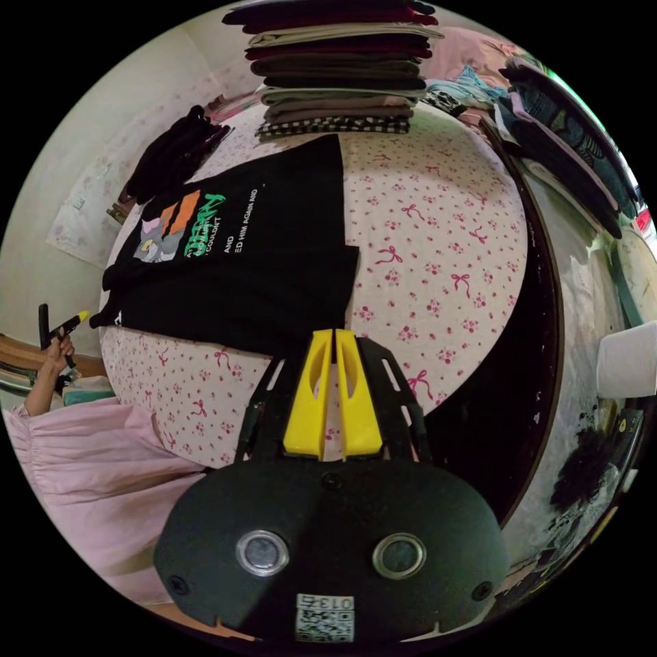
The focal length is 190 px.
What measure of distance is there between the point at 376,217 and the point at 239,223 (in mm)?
225

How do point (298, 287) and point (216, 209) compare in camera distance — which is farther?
point (216, 209)

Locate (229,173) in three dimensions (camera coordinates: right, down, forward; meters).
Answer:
(-0.227, -0.363, 0.311)

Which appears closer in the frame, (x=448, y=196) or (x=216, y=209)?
(x=448, y=196)

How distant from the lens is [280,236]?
9.91 inches

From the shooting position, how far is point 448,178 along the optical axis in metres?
0.23

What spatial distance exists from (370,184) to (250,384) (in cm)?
34.6

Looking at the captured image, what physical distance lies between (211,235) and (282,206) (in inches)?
5.72

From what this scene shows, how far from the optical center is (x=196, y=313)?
255 mm

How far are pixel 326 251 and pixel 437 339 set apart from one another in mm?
173

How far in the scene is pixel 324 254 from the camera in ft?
0.77

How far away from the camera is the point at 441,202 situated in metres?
0.22

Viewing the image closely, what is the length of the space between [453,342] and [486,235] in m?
0.18

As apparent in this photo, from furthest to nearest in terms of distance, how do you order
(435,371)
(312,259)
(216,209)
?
(216,209)
(312,259)
(435,371)

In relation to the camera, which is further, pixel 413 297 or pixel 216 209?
pixel 216 209

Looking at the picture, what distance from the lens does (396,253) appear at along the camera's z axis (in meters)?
0.22

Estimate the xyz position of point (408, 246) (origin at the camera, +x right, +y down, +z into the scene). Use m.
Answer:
(0.103, -0.111, 0.220)

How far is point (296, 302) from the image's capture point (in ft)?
0.75

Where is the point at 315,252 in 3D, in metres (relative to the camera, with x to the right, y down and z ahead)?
(-0.018, -0.105, 0.237)

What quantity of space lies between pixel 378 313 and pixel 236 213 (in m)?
0.30

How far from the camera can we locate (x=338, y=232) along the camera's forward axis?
238 mm

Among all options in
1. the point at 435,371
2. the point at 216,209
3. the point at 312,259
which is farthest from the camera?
the point at 216,209

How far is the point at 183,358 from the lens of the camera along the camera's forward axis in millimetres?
249
